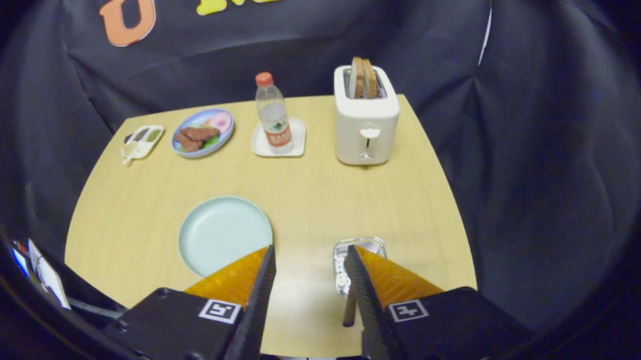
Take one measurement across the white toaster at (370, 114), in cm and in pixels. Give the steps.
Actual size ~ 11.7 cm
Edge pixels: (336, 116), (399, 114)
Apparent size = sqrt((399 - 336)**2 + (116 - 114)**2) = 63 px
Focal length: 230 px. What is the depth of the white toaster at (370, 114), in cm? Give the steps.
Distance = focal length * actual size / apparent size = 230 * 11.7 / 63 = 42.7 cm
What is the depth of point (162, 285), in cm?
30.4
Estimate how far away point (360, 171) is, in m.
0.498
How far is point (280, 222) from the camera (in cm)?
42.6
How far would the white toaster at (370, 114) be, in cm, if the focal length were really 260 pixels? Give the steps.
Distance = focal length * actual size / apparent size = 260 * 11.7 / 63 = 48.3 cm
